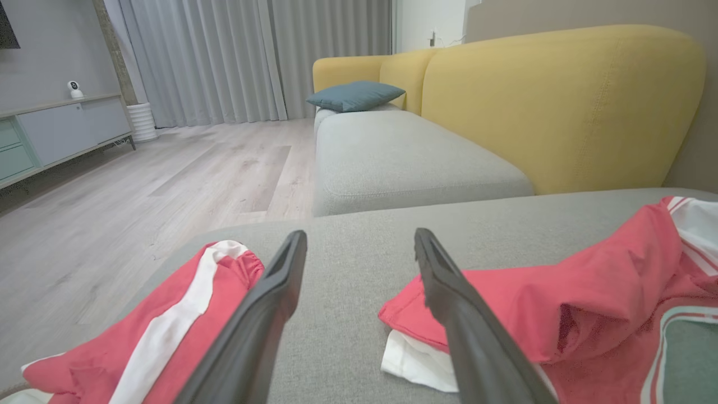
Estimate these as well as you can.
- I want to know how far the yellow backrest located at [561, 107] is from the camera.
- Approx. 64.3 centimetres
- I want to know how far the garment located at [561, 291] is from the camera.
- Approx. 18.0 centimetres
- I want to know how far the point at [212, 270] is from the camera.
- Approx. 28.3 centimetres
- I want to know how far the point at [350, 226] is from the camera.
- Approx. 43.9 centimetres
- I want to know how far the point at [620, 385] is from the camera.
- Approx. 19.5 centimetres
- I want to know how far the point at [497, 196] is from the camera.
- Approx. 67.6 centimetres
